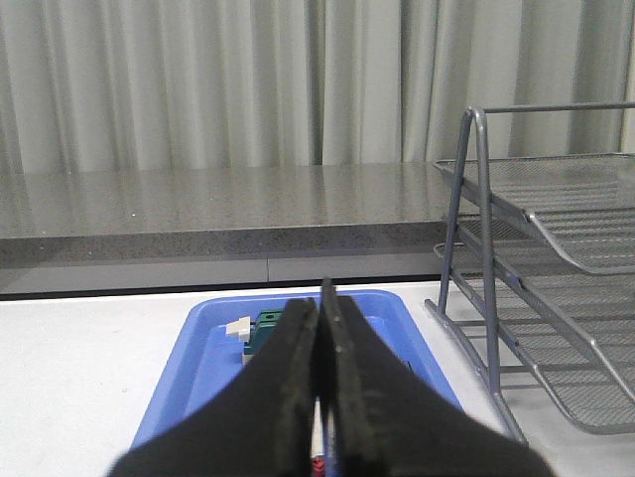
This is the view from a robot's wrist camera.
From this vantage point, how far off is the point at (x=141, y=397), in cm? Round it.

roughly 48 cm

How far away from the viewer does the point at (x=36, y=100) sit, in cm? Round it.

roughly 125 cm

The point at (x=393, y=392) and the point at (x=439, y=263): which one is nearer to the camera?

the point at (x=393, y=392)

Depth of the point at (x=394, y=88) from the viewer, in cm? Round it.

roughly 128 cm

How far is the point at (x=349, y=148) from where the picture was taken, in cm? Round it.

roughly 134 cm

